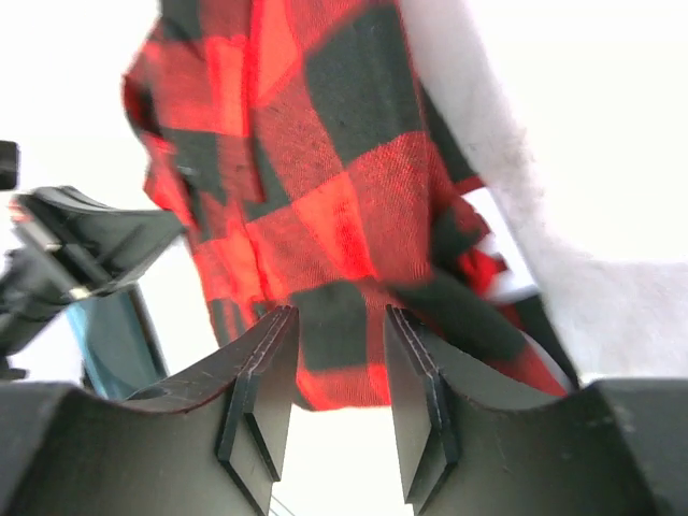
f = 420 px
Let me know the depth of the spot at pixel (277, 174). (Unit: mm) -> 180 millimeters
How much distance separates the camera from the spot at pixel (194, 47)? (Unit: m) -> 0.199 meters
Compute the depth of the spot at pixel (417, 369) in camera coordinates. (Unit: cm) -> 8.8 centimeters
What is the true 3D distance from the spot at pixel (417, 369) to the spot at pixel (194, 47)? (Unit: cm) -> 18.6 centimeters
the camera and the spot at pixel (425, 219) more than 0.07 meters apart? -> yep
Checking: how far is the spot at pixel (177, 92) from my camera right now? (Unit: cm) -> 21.3 centimeters
